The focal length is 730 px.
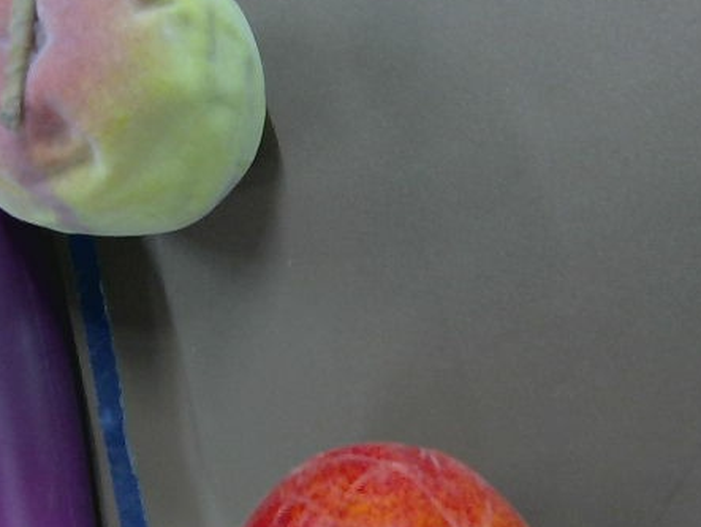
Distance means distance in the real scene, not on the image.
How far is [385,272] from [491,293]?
0.101ft

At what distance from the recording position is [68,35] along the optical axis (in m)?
0.165

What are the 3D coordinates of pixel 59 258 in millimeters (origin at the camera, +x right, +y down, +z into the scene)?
(-98, -2, 242)

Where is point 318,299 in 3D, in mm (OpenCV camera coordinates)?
(-10, 11, 219)

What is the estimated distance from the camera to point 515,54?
8.13 inches

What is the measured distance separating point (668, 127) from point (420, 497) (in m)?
0.118

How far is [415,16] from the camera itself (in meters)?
0.214

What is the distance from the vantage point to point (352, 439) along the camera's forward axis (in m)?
0.215

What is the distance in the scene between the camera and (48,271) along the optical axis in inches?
9.09

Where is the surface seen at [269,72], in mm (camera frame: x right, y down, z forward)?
(-25, -59, 226)

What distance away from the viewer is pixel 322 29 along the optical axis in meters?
0.222

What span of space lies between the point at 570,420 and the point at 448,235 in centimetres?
6.0

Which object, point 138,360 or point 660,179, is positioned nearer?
point 660,179

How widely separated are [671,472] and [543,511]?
0.112ft

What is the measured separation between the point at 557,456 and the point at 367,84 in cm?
11.8

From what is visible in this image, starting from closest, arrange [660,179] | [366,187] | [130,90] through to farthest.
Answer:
[130,90], [660,179], [366,187]

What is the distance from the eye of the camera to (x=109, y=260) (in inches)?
9.39

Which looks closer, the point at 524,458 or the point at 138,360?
the point at 524,458

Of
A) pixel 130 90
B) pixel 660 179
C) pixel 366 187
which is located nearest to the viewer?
pixel 130 90

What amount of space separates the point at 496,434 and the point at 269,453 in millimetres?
68

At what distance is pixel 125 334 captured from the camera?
236mm

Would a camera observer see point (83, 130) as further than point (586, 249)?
No

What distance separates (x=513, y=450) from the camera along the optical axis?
0.202 m
